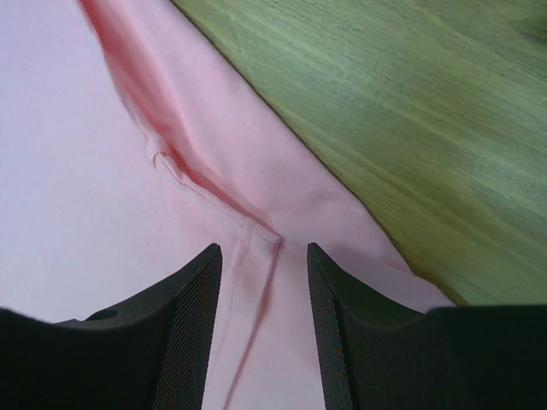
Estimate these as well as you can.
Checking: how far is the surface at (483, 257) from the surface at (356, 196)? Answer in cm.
6.3 cm.
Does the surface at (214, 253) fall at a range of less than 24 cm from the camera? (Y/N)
Y.
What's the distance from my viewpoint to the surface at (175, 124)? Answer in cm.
20.5 cm.
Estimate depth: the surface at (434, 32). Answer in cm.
14.1 cm.
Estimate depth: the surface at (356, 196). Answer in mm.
169 mm.
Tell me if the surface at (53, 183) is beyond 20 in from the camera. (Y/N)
N.
